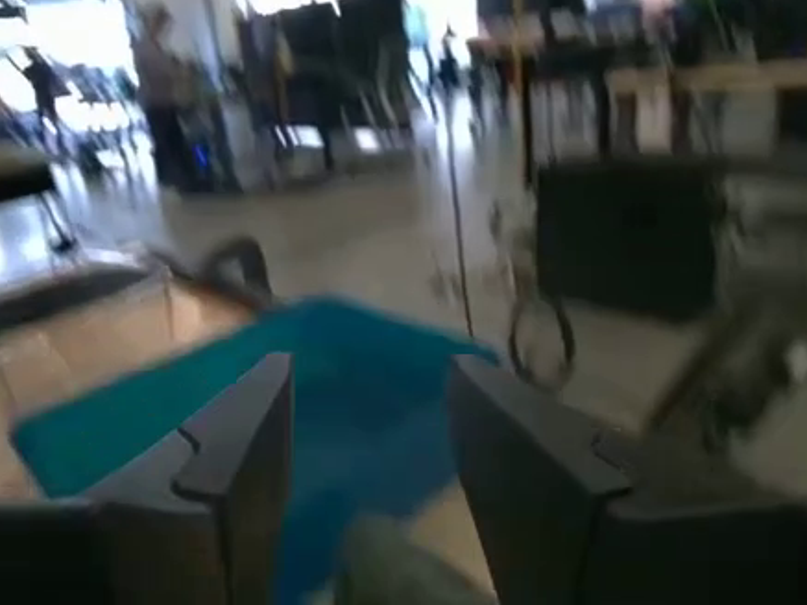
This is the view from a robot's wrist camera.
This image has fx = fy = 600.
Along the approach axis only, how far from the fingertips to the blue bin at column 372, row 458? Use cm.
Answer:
Roughly 16.0 cm
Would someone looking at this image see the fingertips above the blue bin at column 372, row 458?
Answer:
Yes
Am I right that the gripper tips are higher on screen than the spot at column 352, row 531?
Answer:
Yes
